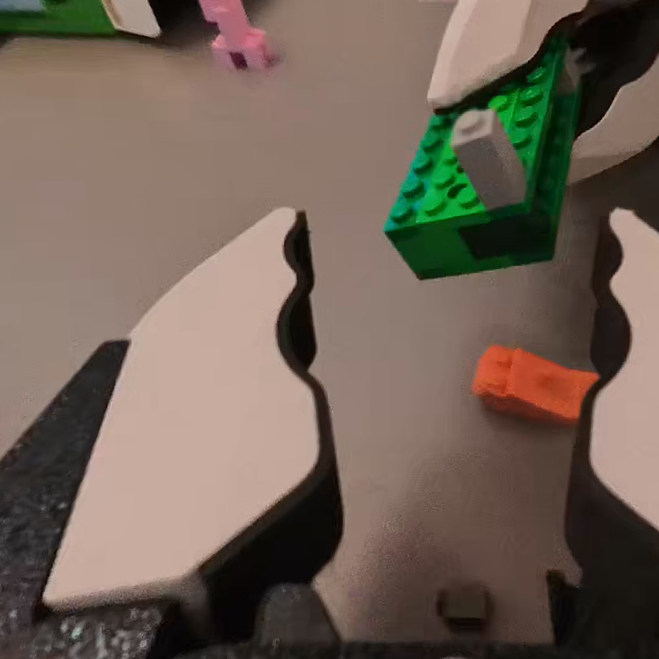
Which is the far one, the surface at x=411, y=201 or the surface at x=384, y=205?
As for the surface at x=411, y=201 and the surface at x=384, y=205, the farther away is the surface at x=384, y=205.
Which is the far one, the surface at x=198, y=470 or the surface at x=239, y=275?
As for the surface at x=198, y=470 and the surface at x=239, y=275, the farther away is the surface at x=239, y=275.
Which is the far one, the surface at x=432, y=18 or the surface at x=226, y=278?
As for the surface at x=432, y=18 and the surface at x=226, y=278, the farther away is the surface at x=432, y=18.
